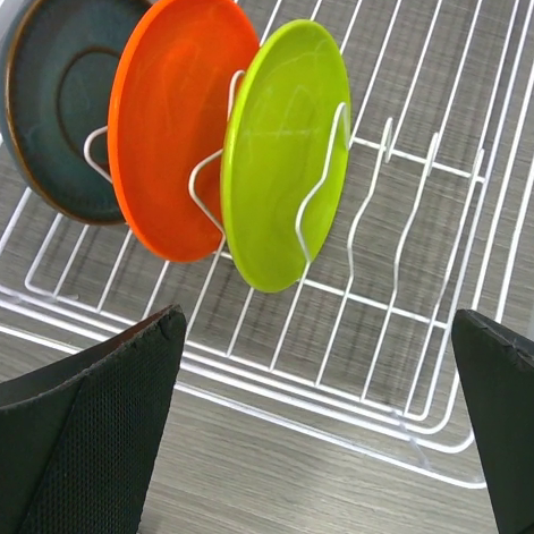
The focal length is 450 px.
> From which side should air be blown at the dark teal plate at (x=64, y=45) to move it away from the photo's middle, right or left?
right
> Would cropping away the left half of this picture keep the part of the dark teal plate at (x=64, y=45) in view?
no
